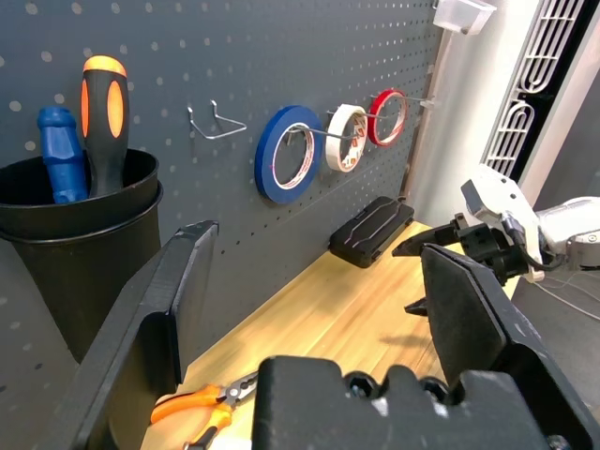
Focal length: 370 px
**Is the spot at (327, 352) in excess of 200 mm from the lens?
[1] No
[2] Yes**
2

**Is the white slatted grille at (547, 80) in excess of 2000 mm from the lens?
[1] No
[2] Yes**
1

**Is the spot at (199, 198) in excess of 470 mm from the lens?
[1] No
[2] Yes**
1

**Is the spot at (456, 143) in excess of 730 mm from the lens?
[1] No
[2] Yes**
2

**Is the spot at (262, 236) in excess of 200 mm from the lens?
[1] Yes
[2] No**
1

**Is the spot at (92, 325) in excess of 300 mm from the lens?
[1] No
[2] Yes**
1

